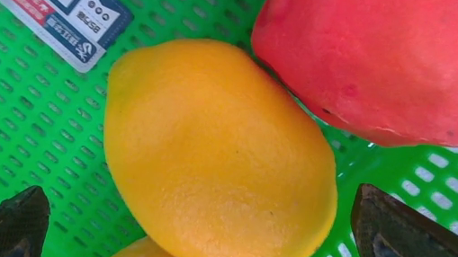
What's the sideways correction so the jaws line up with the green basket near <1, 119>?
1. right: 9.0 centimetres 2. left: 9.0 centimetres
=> 2. left: 9.0 centimetres
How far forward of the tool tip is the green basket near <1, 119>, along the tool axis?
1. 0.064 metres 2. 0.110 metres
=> 1. 0.064 metres
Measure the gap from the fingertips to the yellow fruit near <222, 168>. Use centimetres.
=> 1.2 centimetres.
